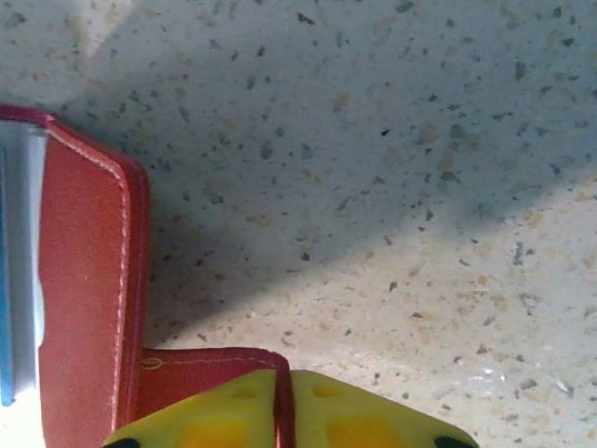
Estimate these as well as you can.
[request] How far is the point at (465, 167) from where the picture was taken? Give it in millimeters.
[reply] It's about 94 millimeters away.
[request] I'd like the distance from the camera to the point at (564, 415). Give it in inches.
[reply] It's about 4.0 inches away.
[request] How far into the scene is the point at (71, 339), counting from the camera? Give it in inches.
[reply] Estimated at 4.4 inches.
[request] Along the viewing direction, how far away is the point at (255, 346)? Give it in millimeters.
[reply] I'd estimate 119 millimeters.
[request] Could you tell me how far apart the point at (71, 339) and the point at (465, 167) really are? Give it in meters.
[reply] About 0.106 meters, straight-line.
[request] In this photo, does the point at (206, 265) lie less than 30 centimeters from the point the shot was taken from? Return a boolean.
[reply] true
